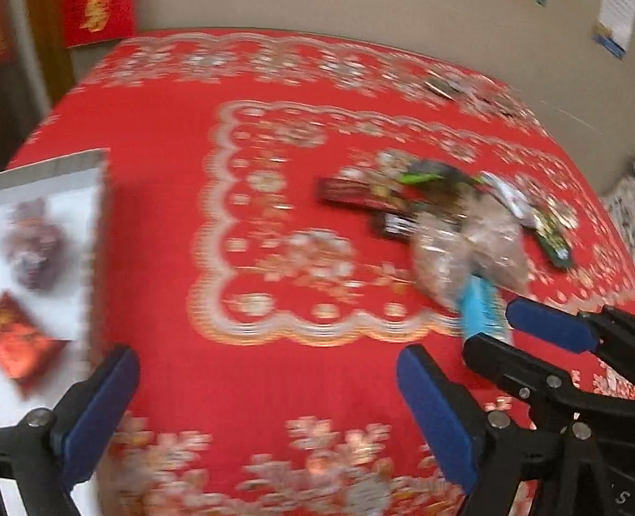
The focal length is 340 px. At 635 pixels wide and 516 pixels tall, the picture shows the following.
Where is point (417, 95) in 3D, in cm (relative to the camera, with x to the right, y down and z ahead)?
(15.8, -24.1, 44.9)

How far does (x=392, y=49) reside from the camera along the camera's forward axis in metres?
0.572

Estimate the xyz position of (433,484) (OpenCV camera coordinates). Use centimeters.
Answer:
(7.5, 13.4, 16.0)

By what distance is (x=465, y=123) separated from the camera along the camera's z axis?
0.432m

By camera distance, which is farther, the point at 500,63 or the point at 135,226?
the point at 500,63

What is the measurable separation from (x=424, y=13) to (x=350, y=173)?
1.695 feet

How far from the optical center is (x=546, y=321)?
14.7 cm

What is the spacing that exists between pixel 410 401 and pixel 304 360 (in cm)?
9.8

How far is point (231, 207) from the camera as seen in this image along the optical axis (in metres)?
0.247

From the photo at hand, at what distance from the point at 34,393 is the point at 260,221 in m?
0.198

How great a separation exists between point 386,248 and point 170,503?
22.4cm

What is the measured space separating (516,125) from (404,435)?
548mm

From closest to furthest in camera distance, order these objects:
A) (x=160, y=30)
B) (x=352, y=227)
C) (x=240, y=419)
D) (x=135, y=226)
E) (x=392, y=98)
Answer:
(x=240, y=419) → (x=135, y=226) → (x=352, y=227) → (x=392, y=98) → (x=160, y=30)

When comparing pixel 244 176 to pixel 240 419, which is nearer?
pixel 240 419

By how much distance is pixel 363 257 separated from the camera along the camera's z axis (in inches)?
9.65

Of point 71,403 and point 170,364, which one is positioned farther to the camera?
point 170,364

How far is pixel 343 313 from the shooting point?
215 mm

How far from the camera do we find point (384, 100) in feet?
1.351

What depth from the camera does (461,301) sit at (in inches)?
9.08

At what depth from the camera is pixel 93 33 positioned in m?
0.435

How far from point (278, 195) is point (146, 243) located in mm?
109

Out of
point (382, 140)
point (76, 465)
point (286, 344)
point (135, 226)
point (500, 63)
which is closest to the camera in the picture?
point (76, 465)

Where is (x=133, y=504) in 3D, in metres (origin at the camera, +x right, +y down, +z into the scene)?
(-0.089, 0.131, 0.120)
